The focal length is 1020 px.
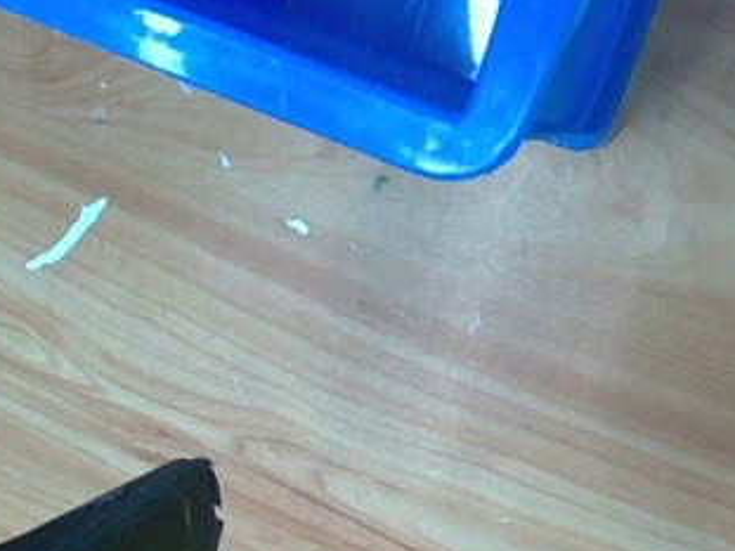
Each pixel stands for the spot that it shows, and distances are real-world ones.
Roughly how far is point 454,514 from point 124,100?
0.456ft

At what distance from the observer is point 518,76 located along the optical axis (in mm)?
152

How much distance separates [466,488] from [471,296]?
4.9cm

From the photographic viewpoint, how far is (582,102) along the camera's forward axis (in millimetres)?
203

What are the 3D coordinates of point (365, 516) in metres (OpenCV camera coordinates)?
(0.000, 0.064, 0.270)

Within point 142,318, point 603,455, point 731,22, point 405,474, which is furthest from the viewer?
point 142,318

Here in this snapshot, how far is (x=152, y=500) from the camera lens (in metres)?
0.131

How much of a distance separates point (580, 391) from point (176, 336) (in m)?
0.113

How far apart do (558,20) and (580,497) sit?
0.135m

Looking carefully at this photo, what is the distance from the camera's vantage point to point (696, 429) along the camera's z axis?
22.9 centimetres

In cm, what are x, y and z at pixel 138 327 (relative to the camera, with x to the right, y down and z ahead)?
(-6.1, 1.5, 29.3)

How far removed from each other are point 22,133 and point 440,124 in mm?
178

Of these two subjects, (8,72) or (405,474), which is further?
(8,72)

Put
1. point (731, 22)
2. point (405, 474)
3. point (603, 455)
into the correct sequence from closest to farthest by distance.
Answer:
point (731, 22)
point (603, 455)
point (405, 474)

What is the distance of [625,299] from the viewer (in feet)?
0.764

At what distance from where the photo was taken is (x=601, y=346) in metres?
0.237

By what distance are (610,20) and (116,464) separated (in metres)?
0.190

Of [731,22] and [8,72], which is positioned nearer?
[731,22]

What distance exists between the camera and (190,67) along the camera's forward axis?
174mm

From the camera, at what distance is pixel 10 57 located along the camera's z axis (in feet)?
0.983

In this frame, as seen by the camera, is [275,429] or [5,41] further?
[5,41]

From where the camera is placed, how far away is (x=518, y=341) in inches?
9.67

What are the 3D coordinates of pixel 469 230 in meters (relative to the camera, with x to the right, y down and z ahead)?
(0.025, -0.011, 0.248)
